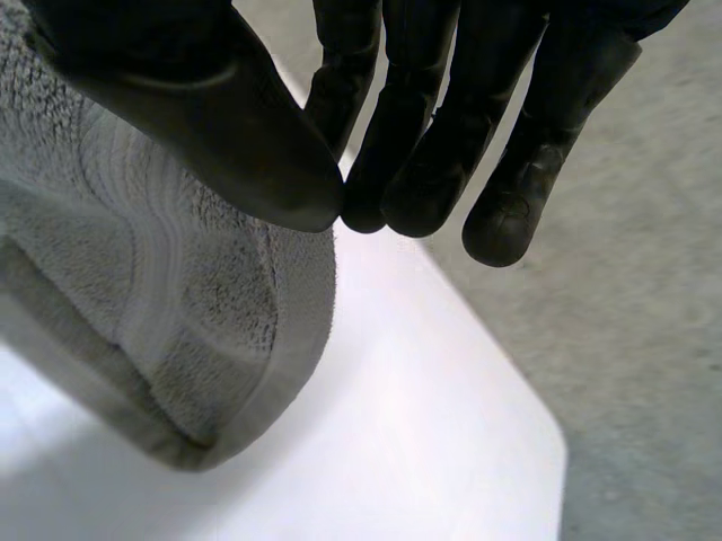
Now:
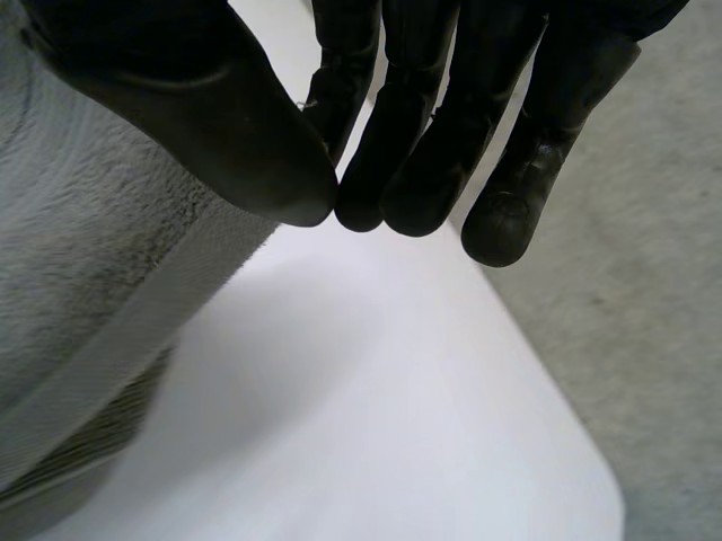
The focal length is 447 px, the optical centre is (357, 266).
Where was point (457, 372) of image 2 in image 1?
[402, 338]
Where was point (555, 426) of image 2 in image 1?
[500, 382]
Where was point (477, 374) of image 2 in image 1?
[422, 339]
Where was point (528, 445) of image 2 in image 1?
[473, 398]
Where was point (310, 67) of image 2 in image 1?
hidden
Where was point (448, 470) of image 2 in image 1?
[397, 421]
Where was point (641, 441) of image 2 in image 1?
[577, 387]
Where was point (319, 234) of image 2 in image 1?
hidden
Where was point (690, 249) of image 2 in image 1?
[600, 209]
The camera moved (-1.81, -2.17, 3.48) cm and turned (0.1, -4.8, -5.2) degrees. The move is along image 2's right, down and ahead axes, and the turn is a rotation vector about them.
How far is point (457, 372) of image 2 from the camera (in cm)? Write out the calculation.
Match in image 1: (402, 338)
Lens distortion: small
Without the rotation = (402, 338) rotated by (-0.1, 4.8, 5.2) degrees = (433, 345)
Disparity in y = 345 − 372 = -27 px
Pixels from centre = 345 − 266 = 79 px
Depth = (focal length × move down − pixels from centre × move ahead) / disparity = (447 × (-2.17) − 79 × 3.48) / (-27) = (-969.99 − 274.92) / (-27) = -1244.91 / (-27) = 46.1 cm
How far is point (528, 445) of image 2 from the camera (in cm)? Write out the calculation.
Match in image 1: (473, 398)
Lens distortion: small
Without the rotation = (473, 398) rotated by (-0.1, 4.8, 5.2) degrees = (501, 414)
Disparity in y = 414 − 445 = -31 px
Pixels from centre = 414 − 266 = 148 px
Depth = (focal length × move down − pixels from centre × move ahead) / disparity = (447 × (-2.17) − 148 × 3.48) / (-31) = (-969.99 − 515.04) / (-31) = -1485.03 / (-31) = 47.9 cm
